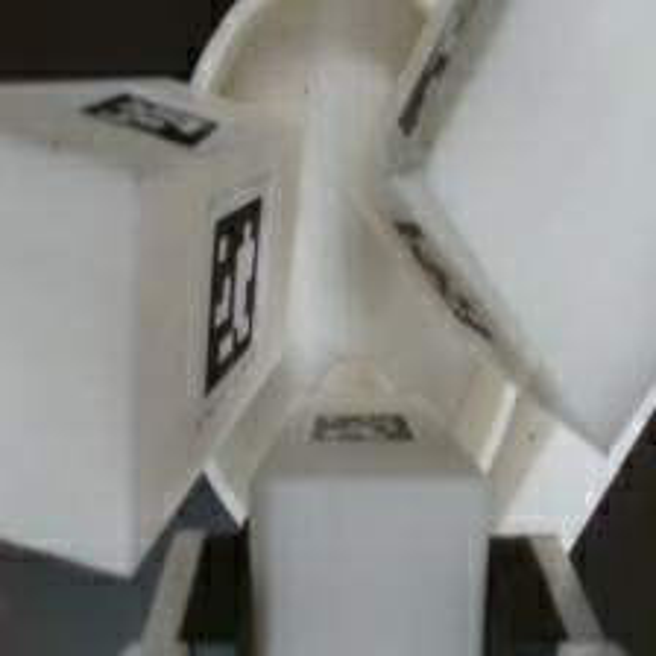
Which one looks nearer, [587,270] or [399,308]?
[587,270]

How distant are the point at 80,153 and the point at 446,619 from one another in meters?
0.065

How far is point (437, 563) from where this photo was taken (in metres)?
0.071

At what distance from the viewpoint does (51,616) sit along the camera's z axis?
188 mm

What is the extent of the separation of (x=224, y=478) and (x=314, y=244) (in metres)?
0.049

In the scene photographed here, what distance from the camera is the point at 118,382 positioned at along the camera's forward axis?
2.65 inches

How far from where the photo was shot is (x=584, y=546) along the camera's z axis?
0.176 metres

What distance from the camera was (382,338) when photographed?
6.00 inches

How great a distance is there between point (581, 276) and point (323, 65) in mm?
91

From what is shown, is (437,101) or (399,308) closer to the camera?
(437,101)

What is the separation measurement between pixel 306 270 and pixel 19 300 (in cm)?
9.0

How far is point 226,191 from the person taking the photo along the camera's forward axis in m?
0.086

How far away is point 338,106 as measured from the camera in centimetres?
13.7

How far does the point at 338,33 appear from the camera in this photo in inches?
5.27

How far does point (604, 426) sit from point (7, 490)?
9.0 cm

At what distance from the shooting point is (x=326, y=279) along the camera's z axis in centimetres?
14.9

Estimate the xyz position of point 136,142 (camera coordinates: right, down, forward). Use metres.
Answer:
(-0.031, -0.016, 0.073)

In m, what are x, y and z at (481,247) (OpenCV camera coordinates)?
(0.019, -0.005, 0.060)

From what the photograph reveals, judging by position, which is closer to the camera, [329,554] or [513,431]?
[329,554]

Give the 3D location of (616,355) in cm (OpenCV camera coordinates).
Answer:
(3.8, 0.3, 6.3)
